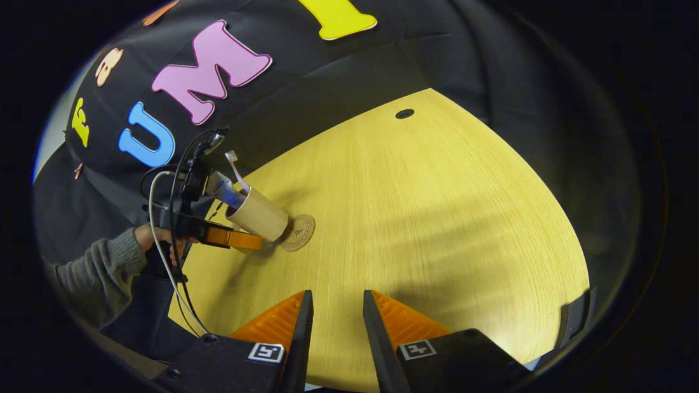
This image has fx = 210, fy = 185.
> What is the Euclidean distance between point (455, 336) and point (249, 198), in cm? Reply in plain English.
The distance of point (455, 336) from point (249, 198) is about 33.2 centimeters.
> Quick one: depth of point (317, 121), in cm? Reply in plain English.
Looking through the camera, point (317, 121) is about 62.7 centimeters away.
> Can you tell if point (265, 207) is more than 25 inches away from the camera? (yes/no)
no
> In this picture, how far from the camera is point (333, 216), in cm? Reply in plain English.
The estimated depth of point (333, 216) from the camera is 35.3 centimeters.
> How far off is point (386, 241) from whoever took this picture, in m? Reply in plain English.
From where the picture was taken, point (386, 241) is about 0.263 meters away.
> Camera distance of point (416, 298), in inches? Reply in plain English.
The range from the camera to point (416, 298) is 7.4 inches.
